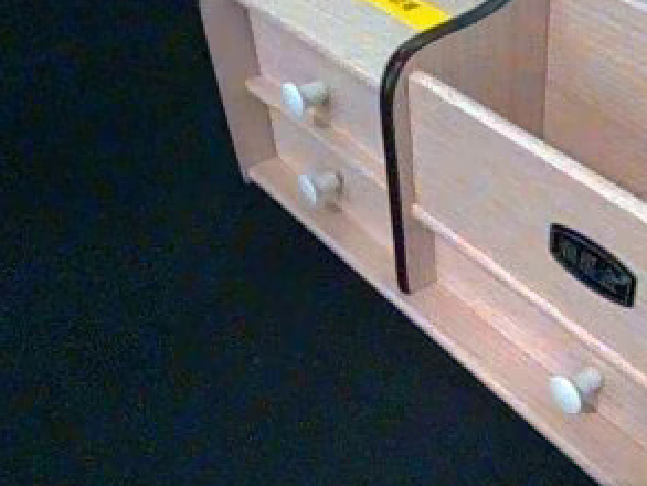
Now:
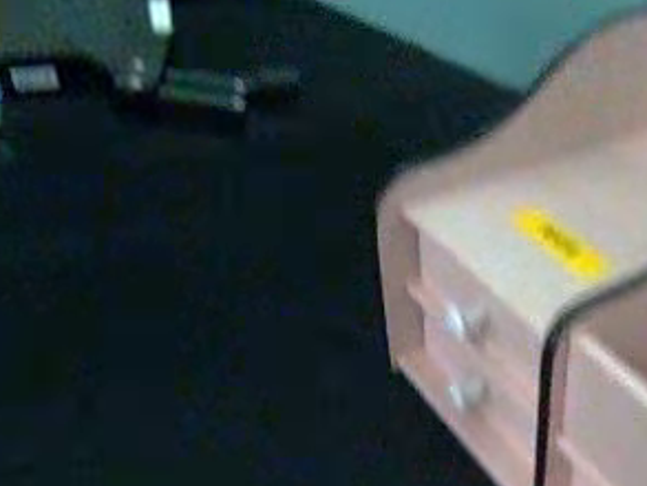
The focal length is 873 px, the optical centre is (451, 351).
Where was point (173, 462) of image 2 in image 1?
[7, 297]
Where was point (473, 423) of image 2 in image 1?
[328, 215]
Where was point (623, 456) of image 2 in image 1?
[477, 200]
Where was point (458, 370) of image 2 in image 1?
[310, 166]
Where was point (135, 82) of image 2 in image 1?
out of view
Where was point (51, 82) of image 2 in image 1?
out of view
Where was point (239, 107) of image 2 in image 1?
out of view
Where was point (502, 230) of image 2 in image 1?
out of view
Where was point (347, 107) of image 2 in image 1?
out of view
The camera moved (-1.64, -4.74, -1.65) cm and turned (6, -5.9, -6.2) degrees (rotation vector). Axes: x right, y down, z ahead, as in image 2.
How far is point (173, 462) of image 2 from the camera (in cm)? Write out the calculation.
In image 1: (7, 297)
Lens distortion: small
Without the rotation = (7, 297) rotated by (-6, 5.9, 6.2) degrees = (119, 348)
Parallax in y = 348 - 462 = -114 px
Pixels from centre = 348 - 351 = -3 px
Depth = (focal length * move down - pixels from centre * move ahead) / parallax = (873 * (-4.74) - (-3) * (-1.65)) / (-114) = (-4138.02 - 4.95) / (-114) = -4142.97 / (-114) = 36.3 cm
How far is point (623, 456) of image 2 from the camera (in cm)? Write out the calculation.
In image 1: (477, 200)
Lens distortion: small
Without the rotation = (477, 200) rotated by (-6, 5.9, 6.2) degrees = (578, 300)
Parallax in y = 300 - 456 = -156 px
Pixels from centre = 300 - 351 = -51 px
Depth = (focal length * move down - pixels from centre * move ahead) / parallax = (873 * (-4.74) - (-51) * (-1.65)) / (-156) = (-4138.02 - 84.15) / (-156) = -4222.17 / (-156) = 27.1 cm
